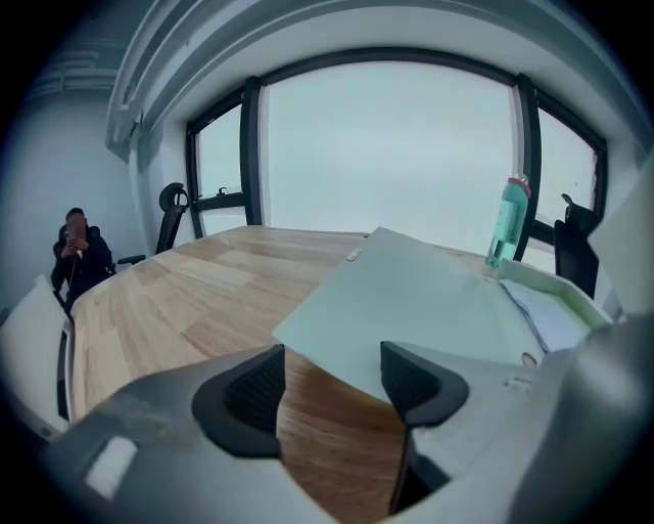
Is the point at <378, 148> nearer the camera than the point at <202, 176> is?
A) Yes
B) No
A
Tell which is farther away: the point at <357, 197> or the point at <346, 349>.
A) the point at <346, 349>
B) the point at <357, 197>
B
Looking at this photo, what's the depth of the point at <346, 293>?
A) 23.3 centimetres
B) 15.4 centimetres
B
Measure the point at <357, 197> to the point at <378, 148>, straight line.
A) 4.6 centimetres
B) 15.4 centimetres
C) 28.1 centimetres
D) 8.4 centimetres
C
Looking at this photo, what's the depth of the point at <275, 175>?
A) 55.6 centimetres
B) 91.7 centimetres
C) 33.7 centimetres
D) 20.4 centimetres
B
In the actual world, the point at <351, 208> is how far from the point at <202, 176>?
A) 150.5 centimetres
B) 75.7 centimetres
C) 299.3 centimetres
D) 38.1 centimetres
A
